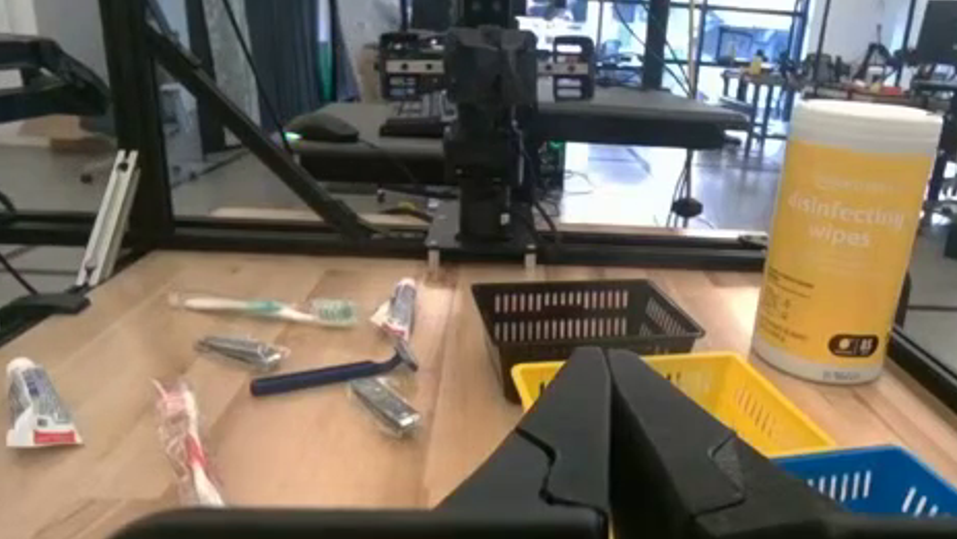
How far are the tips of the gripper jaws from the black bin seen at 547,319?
~43.7cm
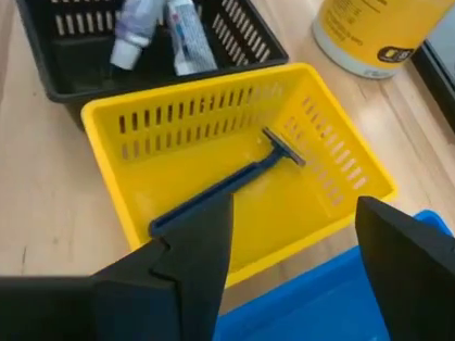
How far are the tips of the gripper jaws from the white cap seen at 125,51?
~20.6cm
